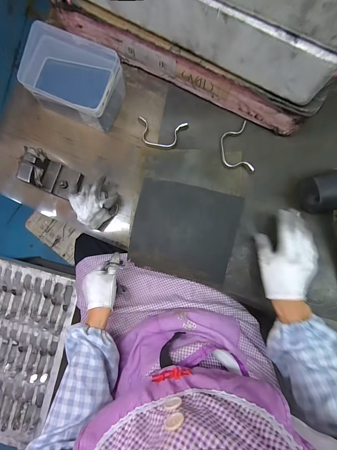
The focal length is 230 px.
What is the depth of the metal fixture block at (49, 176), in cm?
46.7
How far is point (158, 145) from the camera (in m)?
0.475
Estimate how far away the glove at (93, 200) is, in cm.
46.1
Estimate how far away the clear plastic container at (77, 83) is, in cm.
46.2
